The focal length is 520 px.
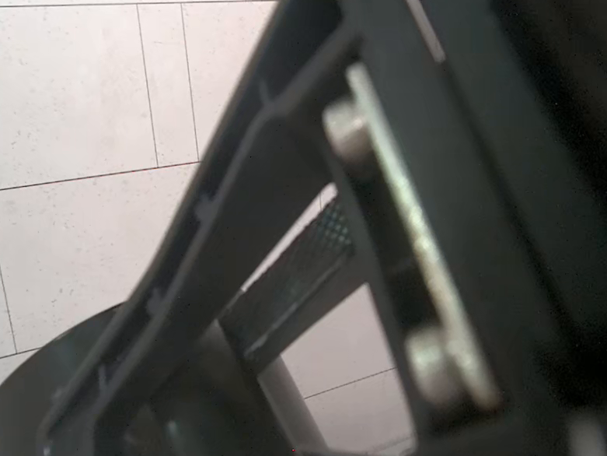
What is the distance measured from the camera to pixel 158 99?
45.9 centimetres

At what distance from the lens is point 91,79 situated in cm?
43.4

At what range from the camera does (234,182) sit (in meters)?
0.06

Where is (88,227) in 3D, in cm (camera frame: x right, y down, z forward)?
(-19.0, -0.1, 45.7)

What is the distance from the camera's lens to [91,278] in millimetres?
466

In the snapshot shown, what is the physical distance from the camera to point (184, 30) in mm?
457

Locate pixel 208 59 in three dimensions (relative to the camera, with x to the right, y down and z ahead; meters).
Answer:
(-0.088, -0.144, 0.470)

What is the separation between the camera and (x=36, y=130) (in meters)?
0.42

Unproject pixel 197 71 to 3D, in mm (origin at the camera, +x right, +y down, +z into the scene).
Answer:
(-98, -133, 468)

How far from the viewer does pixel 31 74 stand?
1.361 ft

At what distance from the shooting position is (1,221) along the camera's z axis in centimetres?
42.8

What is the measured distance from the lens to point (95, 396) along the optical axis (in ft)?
0.27
